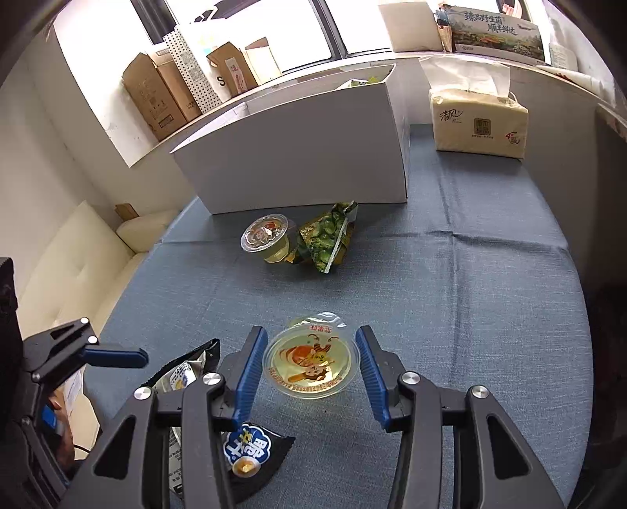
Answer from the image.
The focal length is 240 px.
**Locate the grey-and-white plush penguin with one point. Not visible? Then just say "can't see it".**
can't see it

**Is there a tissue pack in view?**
Yep

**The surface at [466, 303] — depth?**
I'd estimate 13.8 centimetres.

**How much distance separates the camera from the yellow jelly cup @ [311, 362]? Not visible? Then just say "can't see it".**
Its depth is about 11.7 centimetres.

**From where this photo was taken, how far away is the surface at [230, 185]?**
Approximately 28.3 centimetres.

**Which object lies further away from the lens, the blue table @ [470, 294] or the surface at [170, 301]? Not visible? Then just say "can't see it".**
I think the surface at [170, 301].

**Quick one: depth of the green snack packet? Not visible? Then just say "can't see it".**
Depth: 18.3 centimetres.

